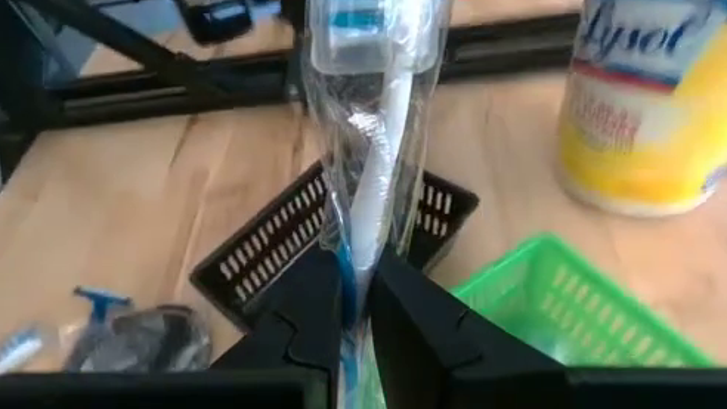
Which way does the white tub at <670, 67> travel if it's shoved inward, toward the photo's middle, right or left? left
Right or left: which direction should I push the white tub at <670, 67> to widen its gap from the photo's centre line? right
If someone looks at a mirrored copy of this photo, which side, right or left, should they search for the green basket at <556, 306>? left
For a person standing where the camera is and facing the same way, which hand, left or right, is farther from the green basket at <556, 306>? left
